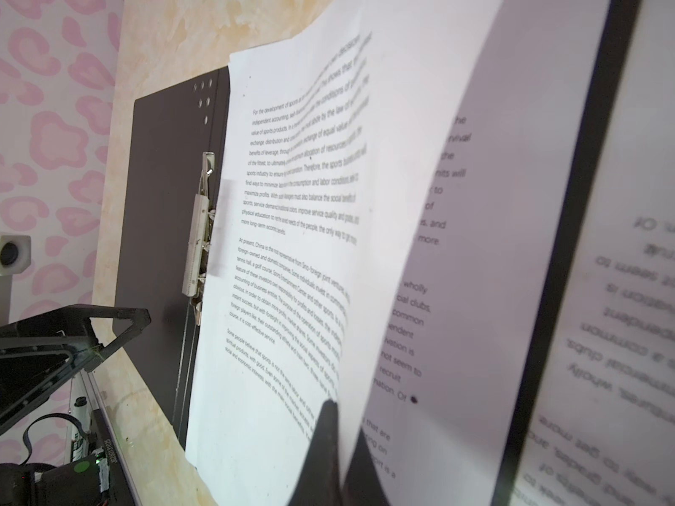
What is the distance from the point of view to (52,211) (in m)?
0.52

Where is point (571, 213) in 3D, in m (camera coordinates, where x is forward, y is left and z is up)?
(0.089, -0.073, 0.012)

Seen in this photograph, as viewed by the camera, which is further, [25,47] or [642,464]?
[25,47]

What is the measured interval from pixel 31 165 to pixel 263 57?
552 mm

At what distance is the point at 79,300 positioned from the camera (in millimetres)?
576

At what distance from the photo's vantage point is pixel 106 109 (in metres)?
0.53

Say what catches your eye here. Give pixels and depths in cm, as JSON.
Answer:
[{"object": "printed sheet", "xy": [284, 219], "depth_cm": 17.3}]

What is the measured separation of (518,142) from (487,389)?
8.2 cm

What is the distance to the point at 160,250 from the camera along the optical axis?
0.30 m

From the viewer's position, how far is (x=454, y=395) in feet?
0.35

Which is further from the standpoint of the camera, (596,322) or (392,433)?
(392,433)

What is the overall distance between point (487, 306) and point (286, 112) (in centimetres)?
15.3

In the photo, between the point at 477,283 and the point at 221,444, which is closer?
the point at 477,283

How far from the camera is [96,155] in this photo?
540mm

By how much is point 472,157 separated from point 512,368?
7.2cm

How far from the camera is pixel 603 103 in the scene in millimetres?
85

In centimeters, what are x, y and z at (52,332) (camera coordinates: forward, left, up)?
(26.1, 26.3, -6.8)

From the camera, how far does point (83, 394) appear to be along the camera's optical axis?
0.49 meters
